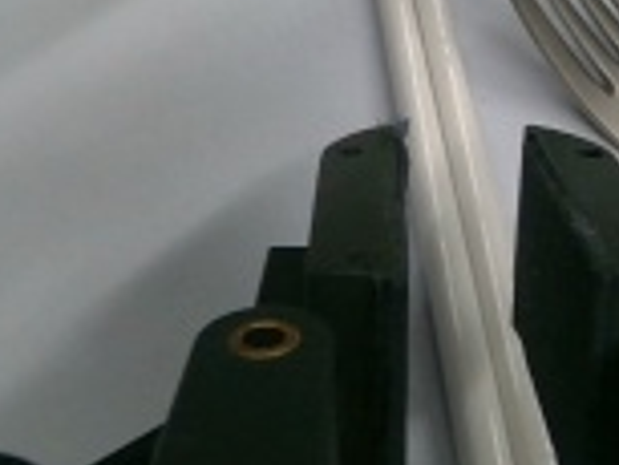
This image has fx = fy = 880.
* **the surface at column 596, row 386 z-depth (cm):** 7.6
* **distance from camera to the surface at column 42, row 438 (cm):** 12.1
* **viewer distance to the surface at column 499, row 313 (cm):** 10.8
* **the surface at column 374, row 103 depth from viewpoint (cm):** 14.0
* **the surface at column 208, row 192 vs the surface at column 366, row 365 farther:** surface at column 208, row 192
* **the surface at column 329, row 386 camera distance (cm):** 6.6
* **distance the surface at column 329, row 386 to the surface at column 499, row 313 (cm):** 4.8
